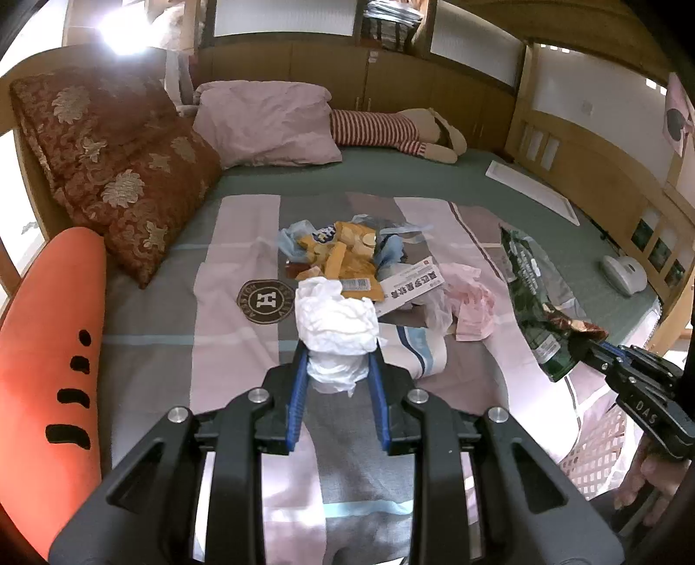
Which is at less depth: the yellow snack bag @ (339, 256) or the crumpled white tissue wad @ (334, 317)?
The crumpled white tissue wad.
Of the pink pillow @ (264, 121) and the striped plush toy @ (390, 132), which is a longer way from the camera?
The striped plush toy.
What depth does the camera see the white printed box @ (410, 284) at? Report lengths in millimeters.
310 millimeters.
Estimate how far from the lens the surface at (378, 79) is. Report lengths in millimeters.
1058 millimeters.
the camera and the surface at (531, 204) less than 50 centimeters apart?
Nope.
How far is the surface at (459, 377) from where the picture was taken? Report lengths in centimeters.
29.3 centimeters.
